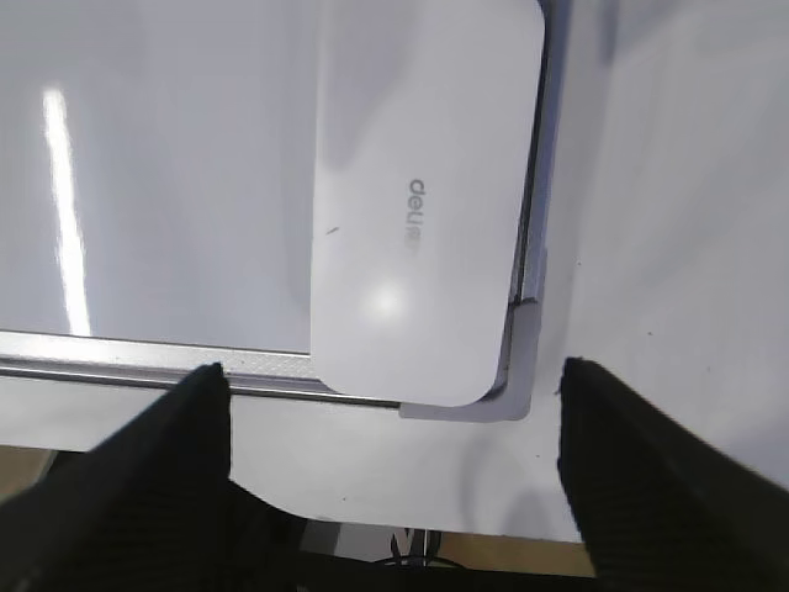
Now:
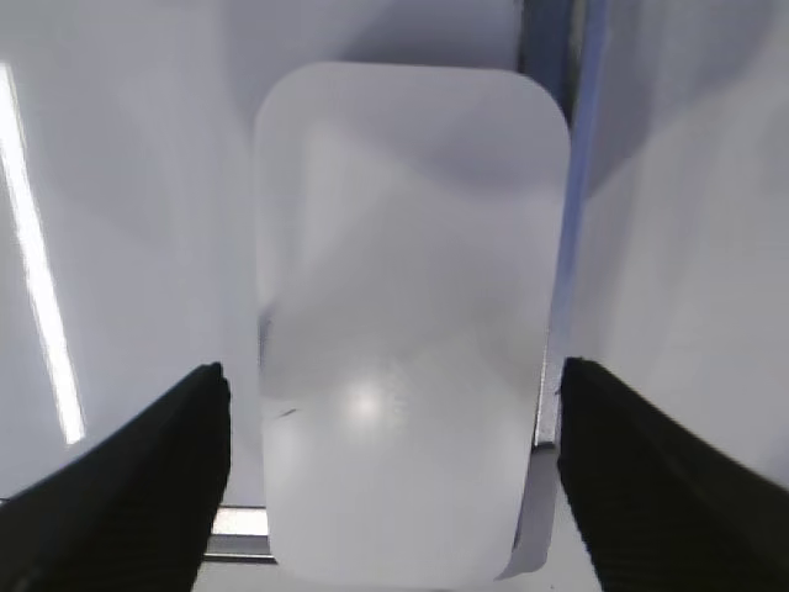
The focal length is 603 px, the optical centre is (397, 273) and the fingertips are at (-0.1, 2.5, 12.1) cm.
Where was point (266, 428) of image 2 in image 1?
[315, 245]
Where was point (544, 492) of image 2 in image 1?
[525, 345]
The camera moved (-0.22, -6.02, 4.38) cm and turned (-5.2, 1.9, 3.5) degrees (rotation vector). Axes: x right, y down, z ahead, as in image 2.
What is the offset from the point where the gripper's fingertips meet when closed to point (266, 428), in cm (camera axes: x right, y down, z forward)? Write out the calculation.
In image 1: (315, 245)
Lens distortion: small
Corrected for the turn = (315, 245) rotated by (5.2, -1.9, -3.5) degrees = (291, 195)
Shift in y = 195 - 428 = -233 px
Pixels from centre = 195 - 273 = -78 px
Depth = (focal length · move down - pixels from centre · move ahead) / shift = (603 · (-6.02) - (-78) · 4.38) / (-233) = (-3630.06 - (-341.64)) / (-233) = -3288.42 / (-233) = 14.1 cm
Right of the camera = (x - centre x) · depth / focal length = (266 - 397) · 14.1 / 603 = -3.1 cm
Down from the camera = (y - centre y) · depth / focal length = (428 - 273) · 14.1 / 603 = 3.6 cm
From the fingertips = (right, down, depth) - fingertips = (-3.1, 3.6, 14.1) - (-0.1, 2.5, 12.1) = (-3.0, 1.1, 2.0) cm
Between the fingers? no
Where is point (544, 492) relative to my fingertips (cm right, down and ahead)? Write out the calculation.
In image 1: (525, 345)
Lens distortion: small
Corrected for the turn = (525, 345) rotated by (5.2, -1.9, -3.5) degrees = (506, 282)
Shift in y = 282 - 492 = -210 px
Pixels from centre = 282 - 273 = 9 px
Depth = (focal length · move down - pixels from centre · move ahead) / shift = (603 · (-6.02) - 9 · 4.38) / (-210) = (-3630.06 - 39.42) / (-210) = -3669.48 / (-210) = 17.5 cm
Right of the camera = (x - centre x) · depth / focal length = (544 - 397) · 17.5 / 603 = 4.3 cm
Down from the camera = (y - centre y) · depth / focal length = (492 - 273) · 17.5 / 603 = 6.4 cm
From the fingertips = (right, down, depth) - fingertips = (4.3, 6.4, 17.5) - (-0.1, 2.5, 12.1) = (4.4, 3.9, 5.4) cm
Between the fingers? no
